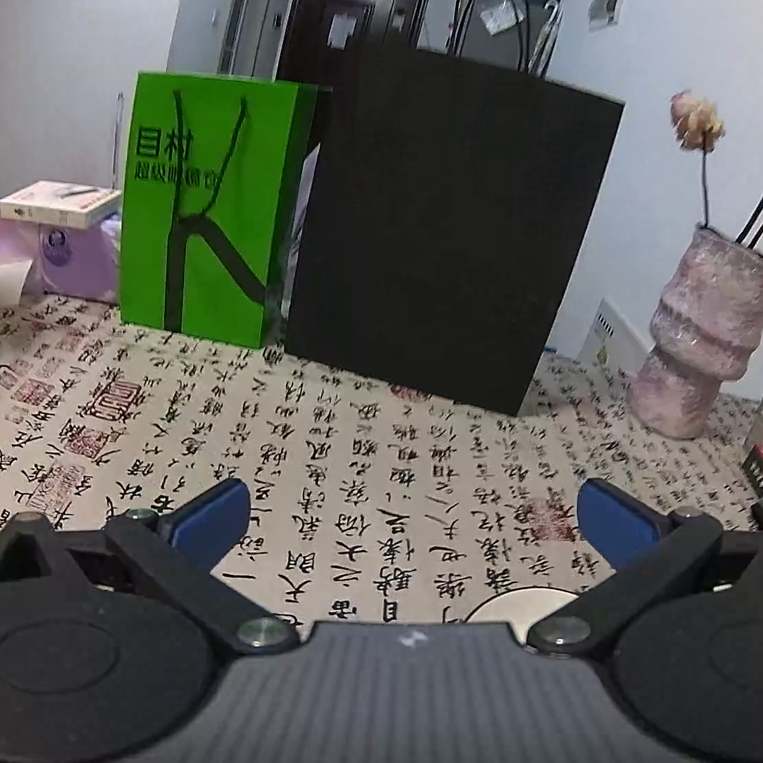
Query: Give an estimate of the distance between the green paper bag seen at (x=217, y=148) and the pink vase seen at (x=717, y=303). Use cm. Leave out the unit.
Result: 55.6
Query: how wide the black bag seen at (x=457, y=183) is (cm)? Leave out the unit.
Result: 25.9
